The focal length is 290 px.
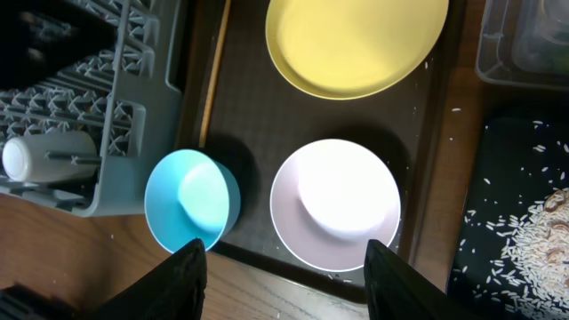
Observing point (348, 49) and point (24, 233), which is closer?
point (348, 49)

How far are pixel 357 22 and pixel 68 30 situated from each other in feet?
0.853

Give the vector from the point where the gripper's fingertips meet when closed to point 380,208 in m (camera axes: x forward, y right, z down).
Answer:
(0.187, 0.097, 0.014)

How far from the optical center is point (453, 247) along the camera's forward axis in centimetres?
26.4

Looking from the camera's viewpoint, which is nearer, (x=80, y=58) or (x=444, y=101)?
(x=80, y=58)

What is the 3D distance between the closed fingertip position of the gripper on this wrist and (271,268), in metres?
0.250

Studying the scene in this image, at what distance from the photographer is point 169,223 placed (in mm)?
358

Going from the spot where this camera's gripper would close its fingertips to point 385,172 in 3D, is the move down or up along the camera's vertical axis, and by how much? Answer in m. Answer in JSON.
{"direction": "up", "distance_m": 0.022}

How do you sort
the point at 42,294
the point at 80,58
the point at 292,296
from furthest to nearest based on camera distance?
the point at 42,294 → the point at 292,296 → the point at 80,58

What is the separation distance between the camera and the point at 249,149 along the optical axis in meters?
0.350

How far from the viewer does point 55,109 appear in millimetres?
465

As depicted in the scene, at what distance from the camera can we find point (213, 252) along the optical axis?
1.162ft

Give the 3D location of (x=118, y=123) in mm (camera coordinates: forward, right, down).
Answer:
(322, -183, -40)

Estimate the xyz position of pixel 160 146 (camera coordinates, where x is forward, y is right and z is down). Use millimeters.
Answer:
(371, -156, -16)

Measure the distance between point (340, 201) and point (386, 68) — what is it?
0.472ft

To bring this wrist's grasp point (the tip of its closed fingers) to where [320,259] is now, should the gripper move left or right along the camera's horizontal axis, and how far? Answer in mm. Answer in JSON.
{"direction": "right", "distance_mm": 38}

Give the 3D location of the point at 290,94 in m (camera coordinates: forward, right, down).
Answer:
(0.335, 0.010, -0.074)

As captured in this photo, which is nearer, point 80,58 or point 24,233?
point 80,58

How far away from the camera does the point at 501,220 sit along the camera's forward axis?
25.1 cm

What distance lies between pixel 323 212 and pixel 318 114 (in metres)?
0.108

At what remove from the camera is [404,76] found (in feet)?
0.898

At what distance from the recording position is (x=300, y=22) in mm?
332

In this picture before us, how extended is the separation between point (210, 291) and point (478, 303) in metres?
0.288

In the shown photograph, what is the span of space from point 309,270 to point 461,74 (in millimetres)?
249

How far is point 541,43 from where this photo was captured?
0.246 m

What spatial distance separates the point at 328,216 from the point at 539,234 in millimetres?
179

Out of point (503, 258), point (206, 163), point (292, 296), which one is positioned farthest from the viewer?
point (206, 163)
